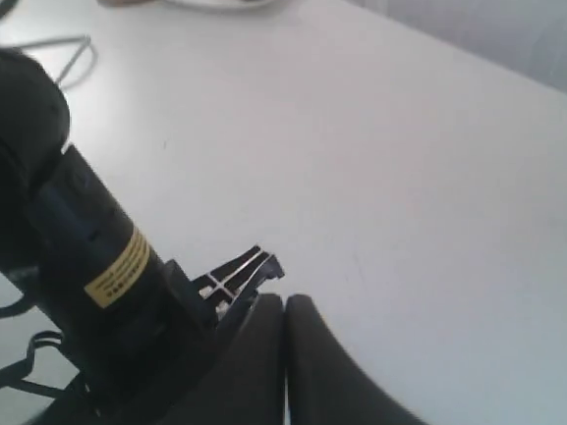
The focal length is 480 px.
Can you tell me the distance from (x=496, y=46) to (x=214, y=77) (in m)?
0.438

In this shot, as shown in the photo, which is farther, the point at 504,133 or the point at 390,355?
the point at 504,133

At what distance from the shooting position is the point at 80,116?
58.6 centimetres

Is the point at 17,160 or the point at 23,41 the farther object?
the point at 23,41

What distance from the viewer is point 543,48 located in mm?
691

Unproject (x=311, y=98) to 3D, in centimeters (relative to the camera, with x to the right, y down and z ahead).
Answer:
(3.6, -14.4, 60.9)

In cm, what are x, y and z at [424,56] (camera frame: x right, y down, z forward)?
(19.6, -21.8, 67.6)

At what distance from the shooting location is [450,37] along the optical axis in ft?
2.655

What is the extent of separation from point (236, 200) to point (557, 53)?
0.513 m

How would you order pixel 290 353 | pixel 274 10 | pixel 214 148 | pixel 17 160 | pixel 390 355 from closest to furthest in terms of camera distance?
1. pixel 290 353
2. pixel 17 160
3. pixel 390 355
4. pixel 214 148
5. pixel 274 10

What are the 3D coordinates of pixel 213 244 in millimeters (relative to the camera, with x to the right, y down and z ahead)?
(-65, 30, 449)

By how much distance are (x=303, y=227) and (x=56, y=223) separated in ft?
1.006

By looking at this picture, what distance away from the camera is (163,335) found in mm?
207

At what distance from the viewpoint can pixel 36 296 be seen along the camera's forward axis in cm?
18.6

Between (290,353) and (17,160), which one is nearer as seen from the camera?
(290,353)

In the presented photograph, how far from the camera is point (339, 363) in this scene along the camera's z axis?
85 millimetres

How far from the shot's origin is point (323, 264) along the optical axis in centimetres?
43.2

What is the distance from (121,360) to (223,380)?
0.139 meters

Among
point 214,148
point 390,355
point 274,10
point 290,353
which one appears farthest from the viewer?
point 274,10

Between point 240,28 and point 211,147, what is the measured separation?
0.284 m

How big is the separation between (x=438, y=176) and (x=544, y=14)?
341mm

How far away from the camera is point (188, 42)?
707 mm

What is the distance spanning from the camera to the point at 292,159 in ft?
1.739
